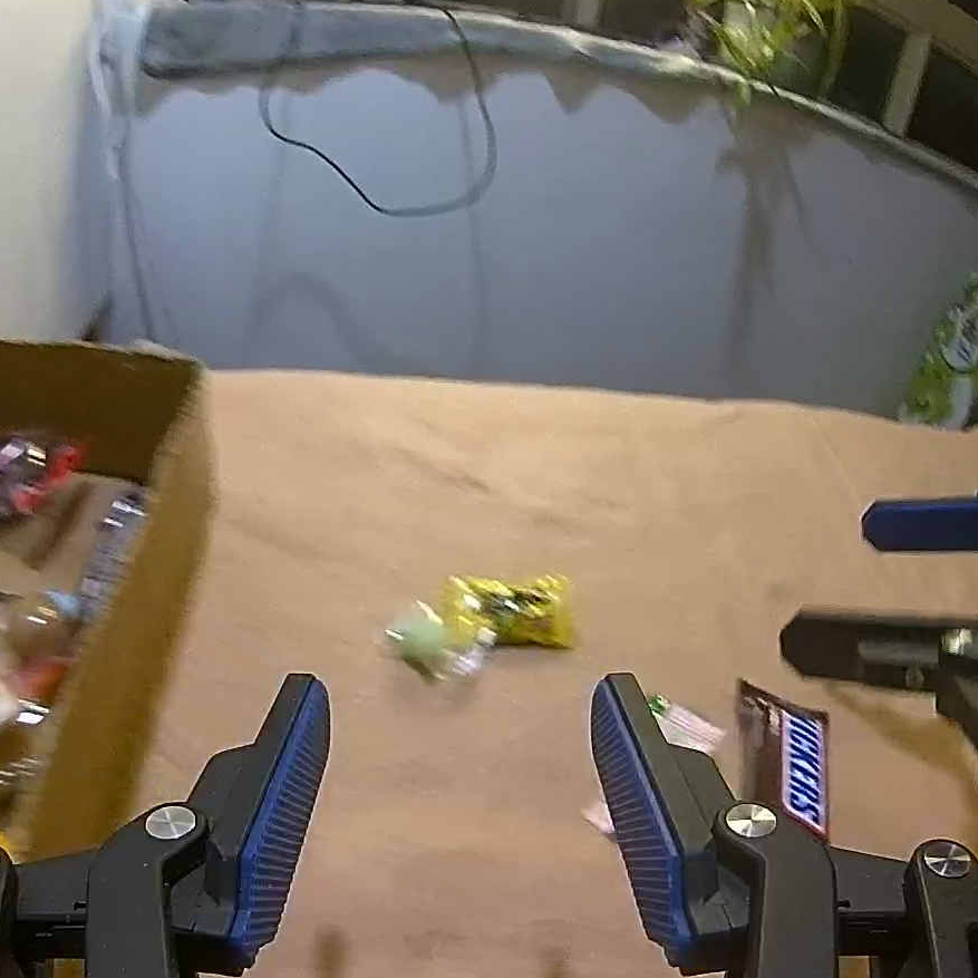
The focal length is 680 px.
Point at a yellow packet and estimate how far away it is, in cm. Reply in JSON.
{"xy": [532, 610], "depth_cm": 24.7}
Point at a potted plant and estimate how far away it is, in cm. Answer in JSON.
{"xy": [781, 31], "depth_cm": 53.3}
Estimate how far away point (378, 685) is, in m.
0.22
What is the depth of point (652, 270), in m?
0.76
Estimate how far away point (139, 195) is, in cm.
61.9
